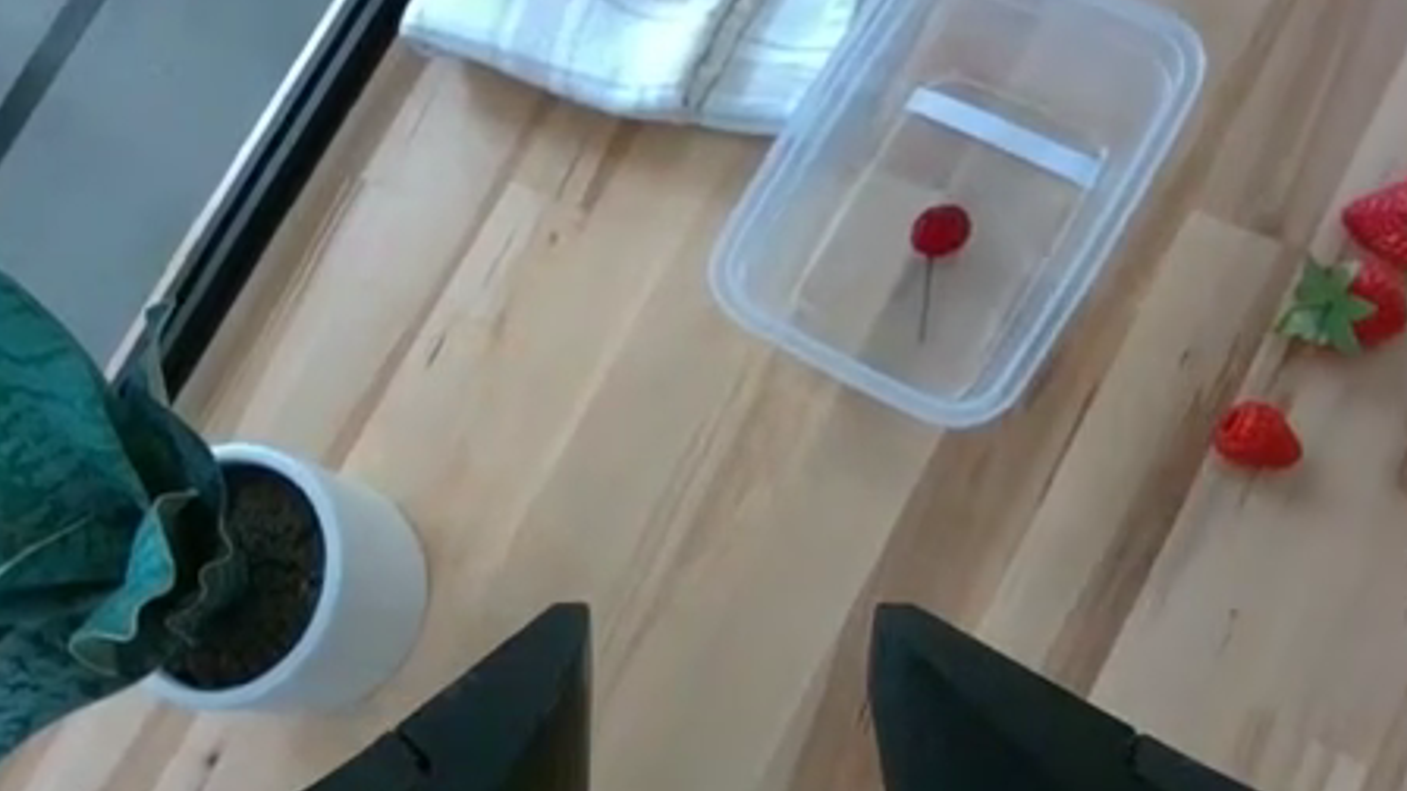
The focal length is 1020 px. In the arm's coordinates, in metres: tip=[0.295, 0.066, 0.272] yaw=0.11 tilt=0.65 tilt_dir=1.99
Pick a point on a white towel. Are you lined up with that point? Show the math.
White towel: pixel (661, 10)
Spot straight below the gripper: (859, 728)
Gap right in the image: about -0.066 m
Gap up in the image: about 0.300 m
Image right, in the arm's axes = (cos(yaw), sin(yaw)) = (cos(0.11), sin(0.11)) = (0.994, 0.110)
Image up, in the arm's axes = (-sin(yaw), cos(yaw)) = (-0.110, 0.994)
Move = gap right * image right + gap up * image up = -0.066 * (0.994, 0.110) + 0.300 * (-0.110, 0.994) = (-0.099, 0.291) m
Goal = tip + move = (0.295, 0.066) + (-0.099, 0.291) = (0.196, 0.357) m
Distance to move = sqrt((-0.099)^2 + 0.291^2) = 0.307 m
Lined up (within 0.02 m)? 0.307 >= 0.02, so no
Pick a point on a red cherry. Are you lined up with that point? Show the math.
Red cherry: pixel (940, 236)
Spot straight below the gripper: (859, 728)
Gap right in the image: about 0.042 m
Gap up in the image: about 0.187 m
Image right, in the arm's axes = (cos(yaw), sin(yaw)) = (cos(0.11), sin(0.11)) = (0.994, 0.110)
Image up, in the arm's axes = (-sin(yaw), cos(yaw)) = (-0.110, 0.994)
Move = gap right * image right + gap up * image up = 0.042 * (0.994, 0.110) + 0.187 * (-0.110, 0.994) = (0.021, 0.190) m
Goal = tip + move = (0.295, 0.066) + (0.021, 0.190) = (0.316, 0.256) m
Distance to move = sqrt(0.021^2 + 0.190^2) = 0.191 m
Lined up (within 0.02 m)? 0.191 >= 0.02, so no
